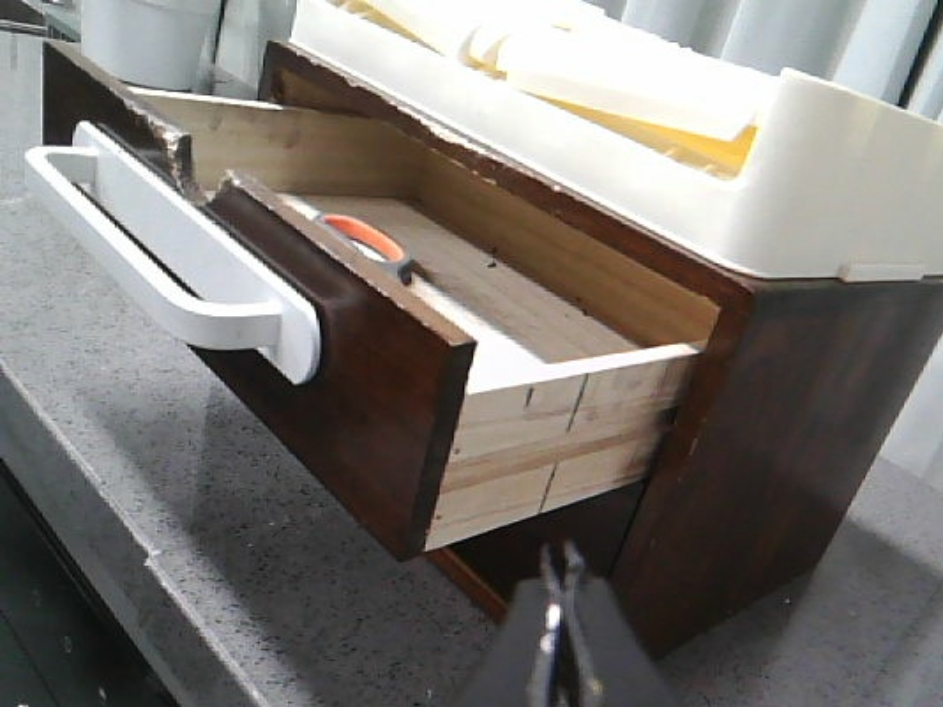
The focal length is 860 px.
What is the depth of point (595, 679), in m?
0.086
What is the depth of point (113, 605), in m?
0.415
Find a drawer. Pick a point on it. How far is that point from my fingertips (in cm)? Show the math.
Where the fingertips would meet: pixel (577, 640), depth ~ 11.7 cm
Drawer: pixel (481, 396), depth ~ 26.5 cm
Ahead = object depth - fingertip depth = 26.5 - 11.7 = 14.8 cm
Right of the fingertips ~ -2.9 cm
Down from the fingertips ~ -3.5 cm
Straight-line distance = sqrt(ahead**2 + right**2 + down**2) = sqrt(14.8**2 + (-2.9)**2 + (-3.5)**2) = 15.5 cm
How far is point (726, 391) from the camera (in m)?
0.347
